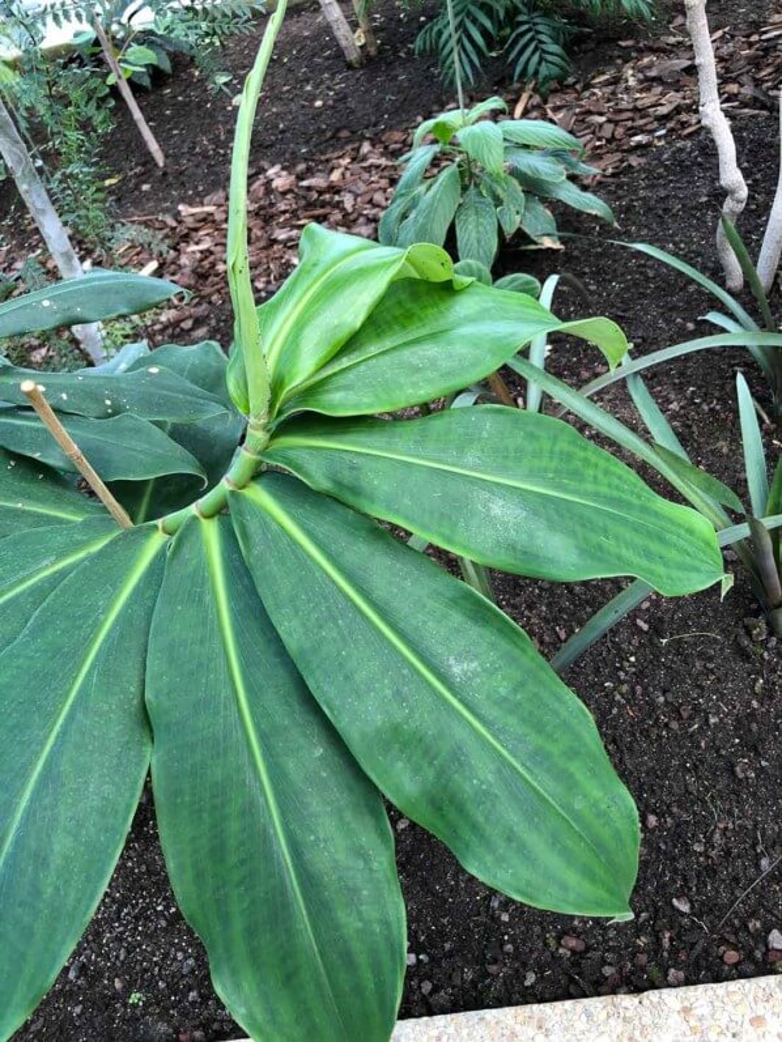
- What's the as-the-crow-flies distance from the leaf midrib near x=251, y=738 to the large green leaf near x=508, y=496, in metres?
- Roughly 0.224 m in a straight line.
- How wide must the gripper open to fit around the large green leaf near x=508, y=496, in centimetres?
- About 10.1 cm.
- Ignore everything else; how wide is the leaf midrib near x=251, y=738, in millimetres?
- About 6 mm.
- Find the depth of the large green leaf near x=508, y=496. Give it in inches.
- I'd say 29.5 in.
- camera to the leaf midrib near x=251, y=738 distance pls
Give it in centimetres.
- I'd say 70.6 cm.
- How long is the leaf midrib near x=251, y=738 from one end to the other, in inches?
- It's 13.6 in long.
